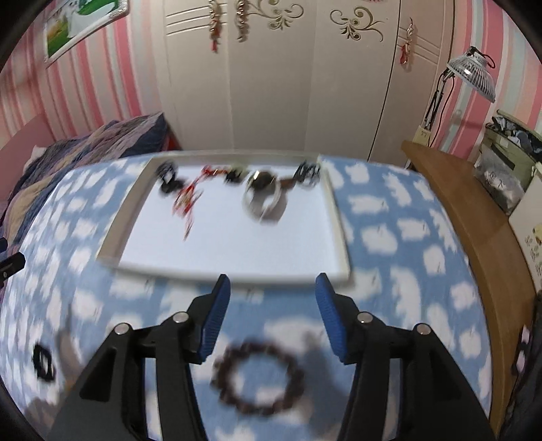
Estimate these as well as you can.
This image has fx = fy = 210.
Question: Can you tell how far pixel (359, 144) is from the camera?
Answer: About 1.077 metres

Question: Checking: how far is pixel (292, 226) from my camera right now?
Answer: About 0.302 metres

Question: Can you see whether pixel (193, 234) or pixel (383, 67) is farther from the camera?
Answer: Pixel (383, 67)

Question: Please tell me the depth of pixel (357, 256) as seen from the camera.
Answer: About 0.270 metres

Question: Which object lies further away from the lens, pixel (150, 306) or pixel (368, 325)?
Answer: Pixel (150, 306)

